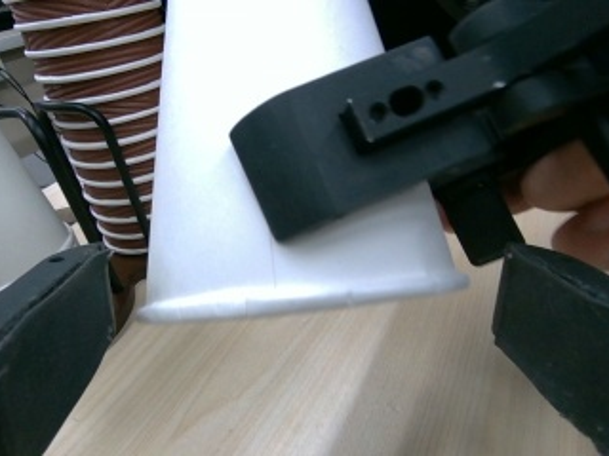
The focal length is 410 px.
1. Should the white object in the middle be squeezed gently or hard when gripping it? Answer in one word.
Gently
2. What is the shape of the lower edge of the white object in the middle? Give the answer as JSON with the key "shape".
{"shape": "flared rim"}
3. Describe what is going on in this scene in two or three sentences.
A white object is held above a light wooden surface by a black tool, with part of a person's hand visible on the right. Behind it on the left are a reddish-brown item with white bands, some bent black wire and part of another white object. Dark gripper fingers show at both lower sides of the view.
4. Find the real distance, not the image one, between point column 196, row 360 and the cup near column 219, row 143. (Unit: mm) No need to be exact.
About 190 mm
5. depth from camera for point column 450, row 380
(Unit: mm) No need to be exact.
About 209 mm
